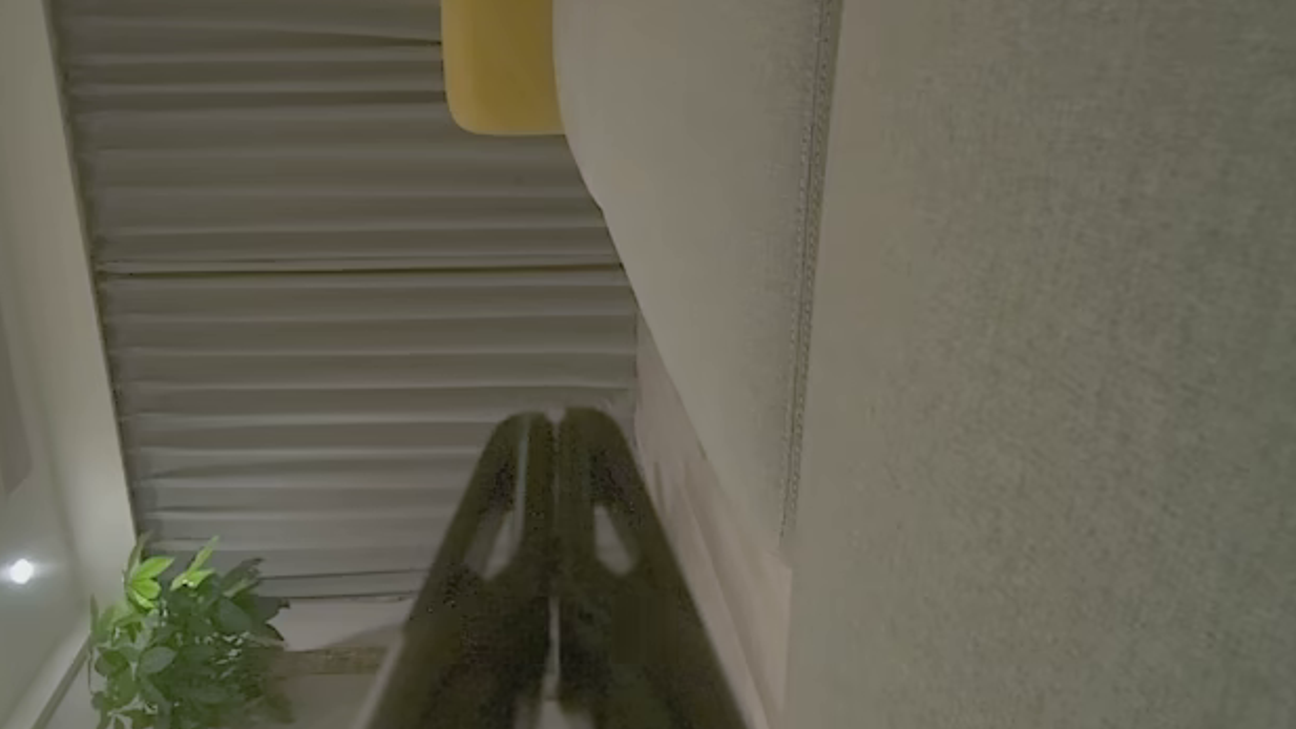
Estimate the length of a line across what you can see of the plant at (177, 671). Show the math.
Real span ≈ 61.5 cm
Edges: (88, 676), (271, 666)
Span in pixels = √((271 − 88)² + (676 − 666)²) = 183 px
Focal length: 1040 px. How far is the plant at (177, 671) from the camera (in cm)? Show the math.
Distance from the camera = focal length × real span / span in pixels = 1040 × 61.5 / 183 = 349.5 cm
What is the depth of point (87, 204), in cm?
377.7
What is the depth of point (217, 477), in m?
4.18
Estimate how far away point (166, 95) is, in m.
3.64
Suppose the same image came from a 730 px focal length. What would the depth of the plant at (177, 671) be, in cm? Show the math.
Distance from the camera = focal length × real span / span in pixels = 730 × 61.5 / 183 = 245.3 cm
